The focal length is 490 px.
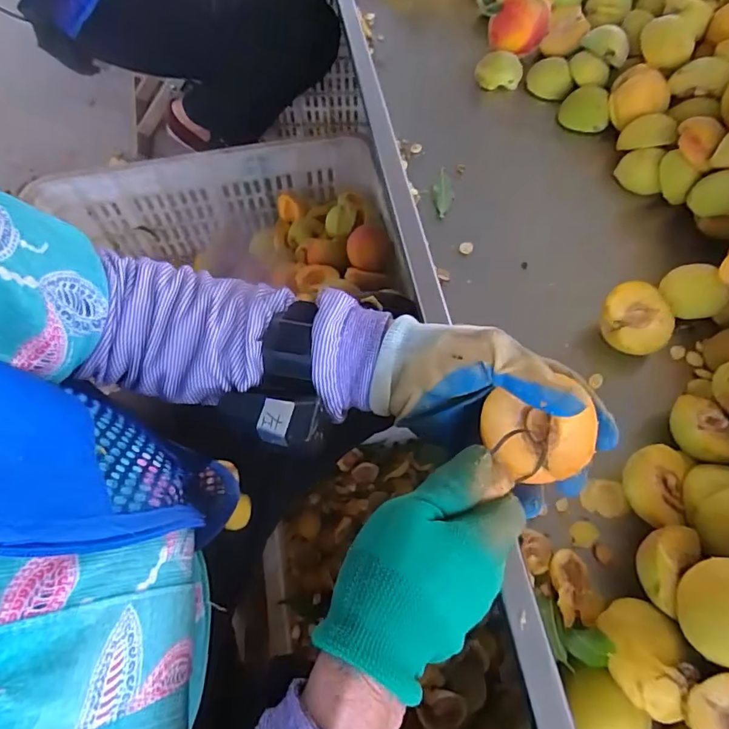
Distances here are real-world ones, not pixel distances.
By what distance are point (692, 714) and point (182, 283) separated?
394mm

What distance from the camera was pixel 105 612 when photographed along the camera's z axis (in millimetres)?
203

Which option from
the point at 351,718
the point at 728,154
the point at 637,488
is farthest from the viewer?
the point at 728,154

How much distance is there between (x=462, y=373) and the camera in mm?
273

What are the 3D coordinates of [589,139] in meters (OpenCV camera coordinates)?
(0.264, -0.264, 0.569)

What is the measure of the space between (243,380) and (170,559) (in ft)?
0.367

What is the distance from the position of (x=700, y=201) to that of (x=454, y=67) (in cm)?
34.9

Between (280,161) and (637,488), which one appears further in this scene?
(280,161)

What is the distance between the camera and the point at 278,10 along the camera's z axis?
846mm

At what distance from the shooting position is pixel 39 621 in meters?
0.178

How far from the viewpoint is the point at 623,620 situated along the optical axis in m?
0.311

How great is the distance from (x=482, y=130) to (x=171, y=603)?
0.602 meters

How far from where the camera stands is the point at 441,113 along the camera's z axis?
0.629 m

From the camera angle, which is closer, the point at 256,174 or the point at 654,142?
the point at 654,142

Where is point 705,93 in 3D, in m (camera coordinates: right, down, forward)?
(0.364, -0.289, 0.519)

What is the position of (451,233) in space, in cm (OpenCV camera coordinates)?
(11.1, -16.8, 62.0)

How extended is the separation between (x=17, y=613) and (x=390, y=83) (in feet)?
2.274

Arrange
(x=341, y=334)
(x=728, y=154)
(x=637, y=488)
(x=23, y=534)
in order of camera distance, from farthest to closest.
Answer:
(x=728, y=154), (x=637, y=488), (x=341, y=334), (x=23, y=534)

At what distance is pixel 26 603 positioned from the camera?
6.92 inches

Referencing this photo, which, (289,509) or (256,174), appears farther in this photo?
(256,174)

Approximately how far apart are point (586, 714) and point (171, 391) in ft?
1.075

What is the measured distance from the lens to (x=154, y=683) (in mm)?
219

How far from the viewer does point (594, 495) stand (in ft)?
1.218
